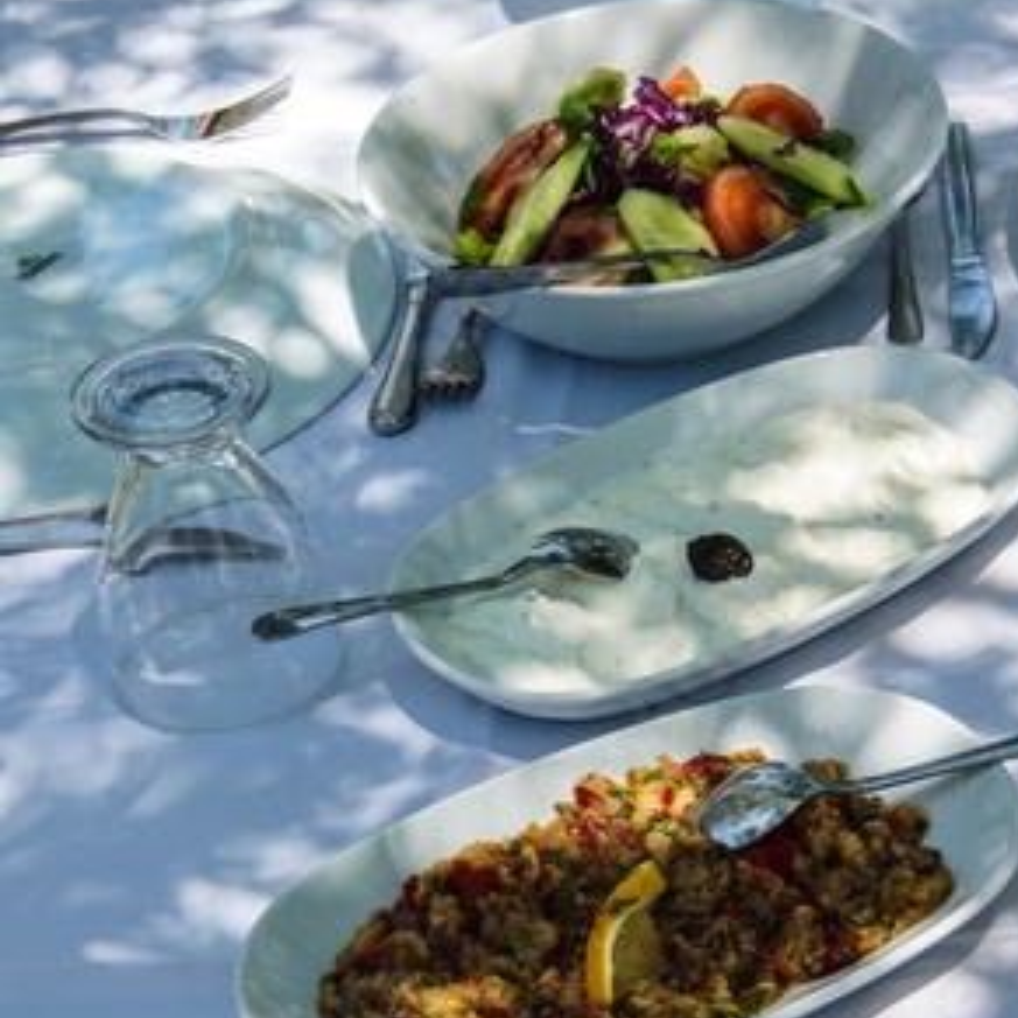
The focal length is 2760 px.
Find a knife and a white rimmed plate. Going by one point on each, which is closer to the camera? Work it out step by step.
Knife: at (967, 250), depth: about 119.6 cm
White rimmed plate: at (529, 799), depth: about 97.2 cm
Comparison: 97.2 < 119.6
Closer: white rimmed plate
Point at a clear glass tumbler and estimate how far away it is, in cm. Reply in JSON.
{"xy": [201, 543], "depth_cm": 108.0}
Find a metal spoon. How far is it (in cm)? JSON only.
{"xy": [795, 785], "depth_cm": 93.8}
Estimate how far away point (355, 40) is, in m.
1.417
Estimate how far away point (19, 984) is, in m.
0.986
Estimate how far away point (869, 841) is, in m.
0.934
